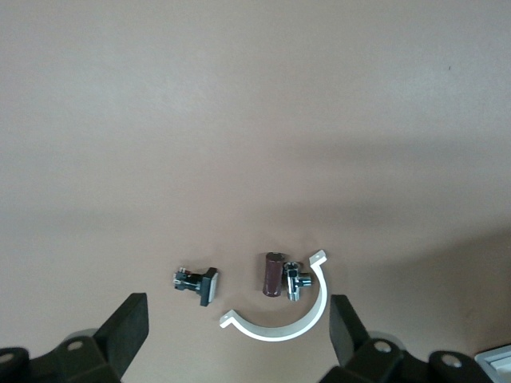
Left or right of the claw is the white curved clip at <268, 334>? right
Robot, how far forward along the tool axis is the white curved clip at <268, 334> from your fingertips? 317 mm
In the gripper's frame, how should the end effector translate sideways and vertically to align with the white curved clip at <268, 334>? right by 27 mm, down by 192 mm
